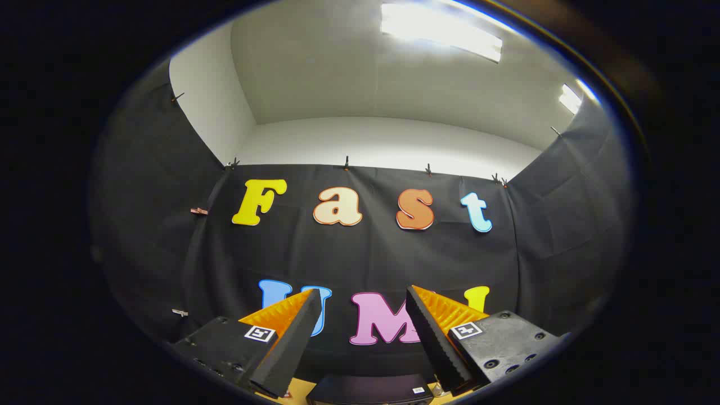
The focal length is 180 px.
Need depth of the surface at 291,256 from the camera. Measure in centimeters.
70.7
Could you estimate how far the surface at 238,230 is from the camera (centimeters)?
74.2
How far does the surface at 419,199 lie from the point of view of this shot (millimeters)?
917
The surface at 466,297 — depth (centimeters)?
61.7
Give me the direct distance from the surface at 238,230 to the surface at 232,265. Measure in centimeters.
20.9
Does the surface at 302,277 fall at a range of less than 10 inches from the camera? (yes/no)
no
